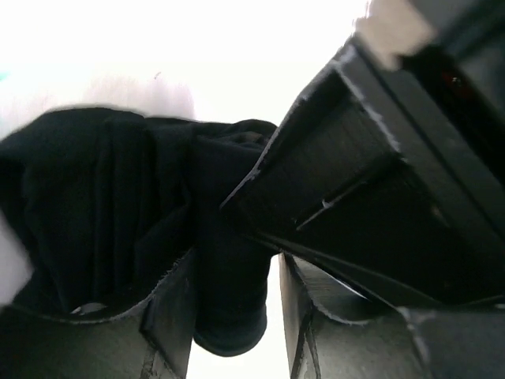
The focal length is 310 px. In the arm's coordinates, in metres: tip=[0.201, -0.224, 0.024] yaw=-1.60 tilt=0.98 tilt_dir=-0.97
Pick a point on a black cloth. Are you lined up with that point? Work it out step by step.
Black cloth: pixel (111, 193)
Going straight down, the gripper lands at: (211, 230)
Offset right in the picture ≈ -0.051 m
Offset up in the picture ≈ 0.036 m
Picture right, in the arm's axes = (cos(yaw), sin(yaw)) = (cos(-1.60), sin(-1.60)) = (-0.029, -1.000)
Picture up, in the arm's axes = (-sin(yaw), cos(yaw)) = (1.000, -0.029)
Move = offset right × picture right + offset up × picture up = -0.051 × (-0.029, -1.000) + 0.036 × (1.000, -0.029) = (0.037, 0.050) m
Goal = tip + move = (0.201, -0.224) + (0.037, 0.050) = (0.238, -0.174) m
Length of the move = √(0.037² + 0.050²) = 0.062 m
Lined up (within 0.02 m)? 0.062 ≥ 0.02, so no
